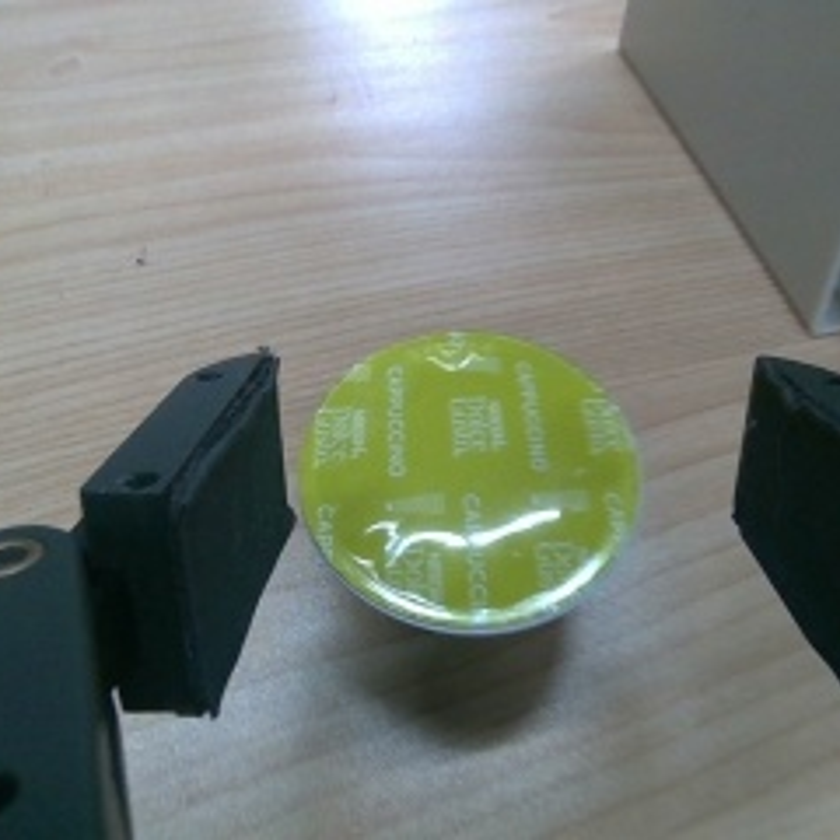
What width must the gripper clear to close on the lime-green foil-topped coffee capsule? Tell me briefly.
Probably around 5.1 centimetres.
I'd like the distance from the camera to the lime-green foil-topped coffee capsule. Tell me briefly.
Estimated at 11.7 centimetres.
